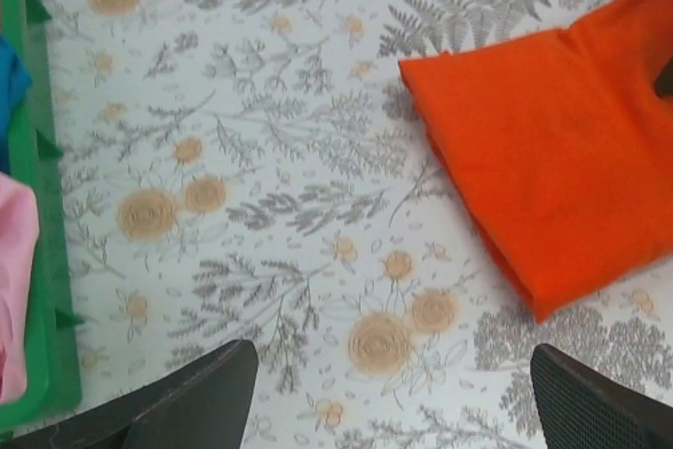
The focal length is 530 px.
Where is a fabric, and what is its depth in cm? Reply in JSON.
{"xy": [8, 225], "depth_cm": 27.3}
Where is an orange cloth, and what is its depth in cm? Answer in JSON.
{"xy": [586, 178], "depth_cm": 34.9}
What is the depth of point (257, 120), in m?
0.38
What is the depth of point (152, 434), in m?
0.09
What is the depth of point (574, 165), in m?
0.35
